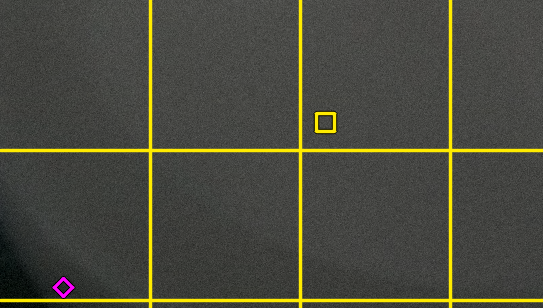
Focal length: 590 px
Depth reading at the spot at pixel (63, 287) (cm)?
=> Relative to the camera, the spot at pixel (63, 287) sits at a depth of 4.8cm.
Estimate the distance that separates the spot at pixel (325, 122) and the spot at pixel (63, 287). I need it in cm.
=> distance from the spot at pixel (325, 122) to the spot at pixel (63, 287) is roughly 2.4cm
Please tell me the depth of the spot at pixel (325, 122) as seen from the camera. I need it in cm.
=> The picture puts the spot at pixel (325, 122) at a depth of 5.1cm.
